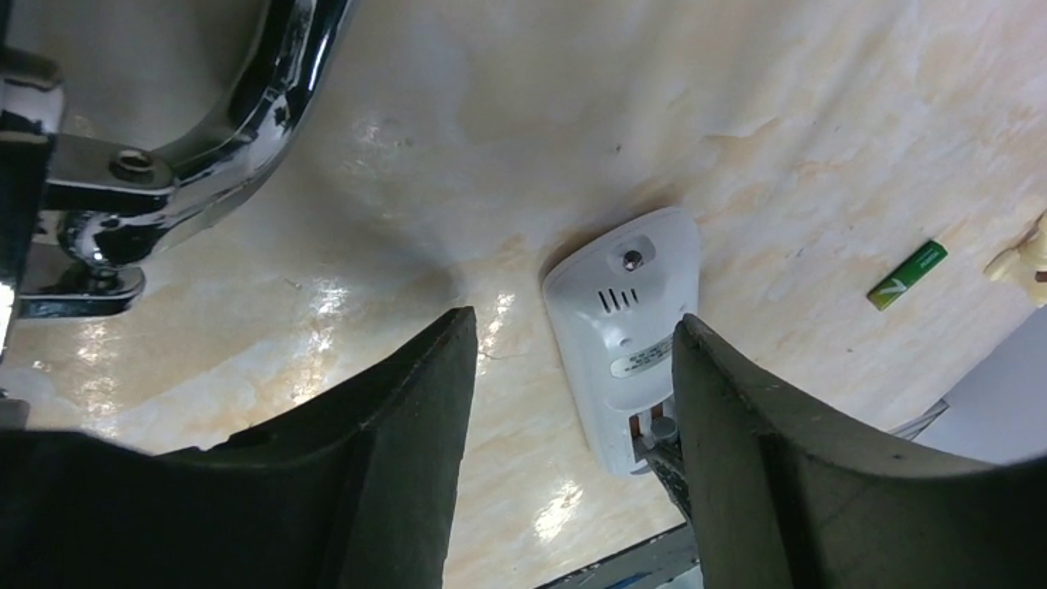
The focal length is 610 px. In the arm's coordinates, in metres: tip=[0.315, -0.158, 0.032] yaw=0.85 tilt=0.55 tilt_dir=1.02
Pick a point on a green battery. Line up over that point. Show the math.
Green battery: pixel (924, 259)
Where the gripper would land: (539, 288)
Offset right in the picture ≈ 0.214 m
Offset up in the picture ≈ -0.098 m (measured parallel to the ground, though from here the point appears above the landing spot)
Picture right, in the arm's axes = (cos(yaw), sin(yaw)) = (cos(0.85), sin(0.85)) = (0.660, 0.751)
Picture up, in the arm's axes = (-sin(yaw), cos(yaw)) = (-0.751, 0.660)
Move = offset right × picture right + offset up × picture up = 0.214 × (0.660, 0.751) + (-0.098) × (-0.751, 0.660) = (0.215, 0.096) m
Goal = tip + move = (0.315, -0.158) + (0.215, 0.096) = (0.530, -0.062) m
Length of the move = √(0.215² + 0.096²) = 0.235 m
Lined up already (within 0.02 m)? 0.235 ≥ 0.02, so no
